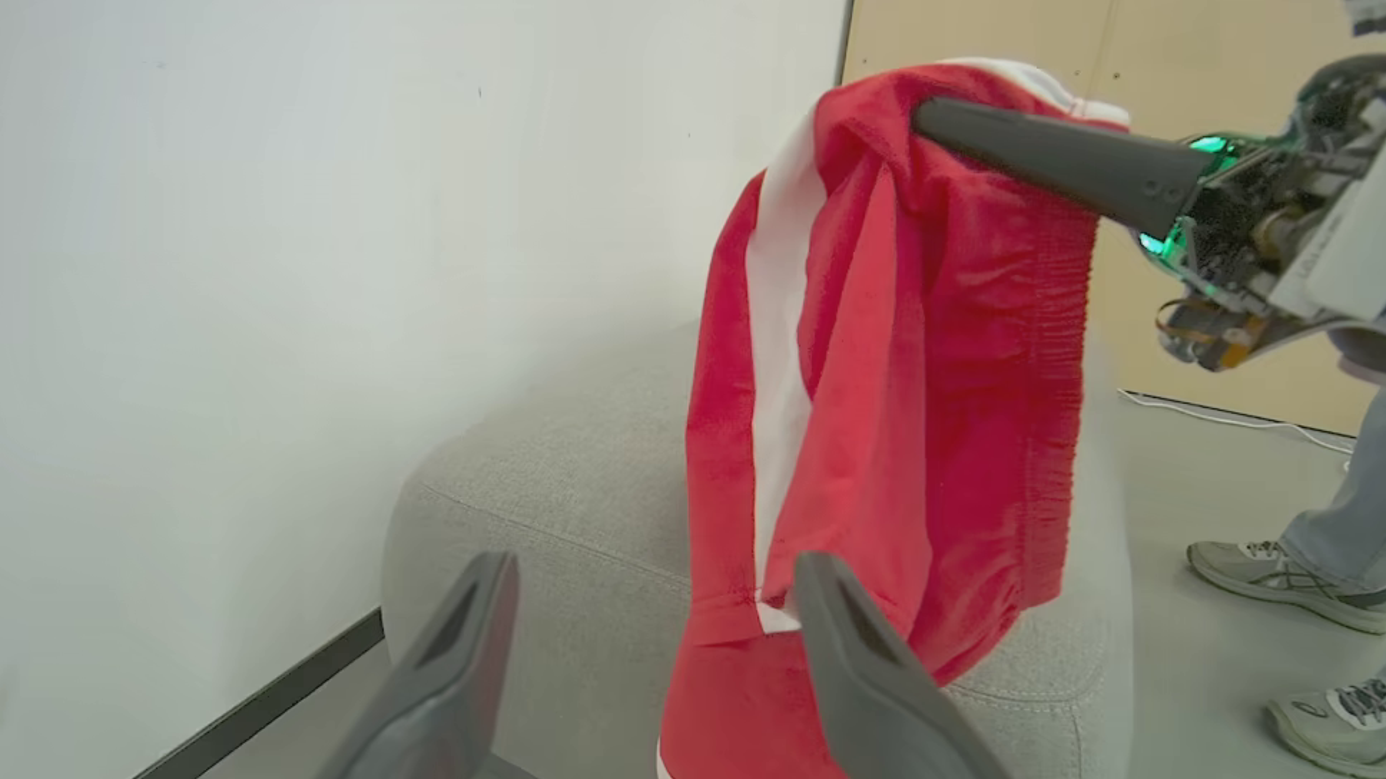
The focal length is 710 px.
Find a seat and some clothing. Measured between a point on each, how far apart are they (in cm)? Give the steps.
Seat: at (557, 477), depth ≈ 50.0 cm
Clothing: at (898, 404), depth ≈ 20.3 cm
Offset in the image plane ≈ 14.7 cm
Depth offset = 50.0 − 20.3 = 29.7 cm
Distance = √(offset in the image plane² + depth offset²) = √(14.7² + 29.7²) = 33.1 cm
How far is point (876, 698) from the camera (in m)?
0.073
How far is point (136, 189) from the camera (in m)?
0.476
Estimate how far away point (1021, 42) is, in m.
1.451
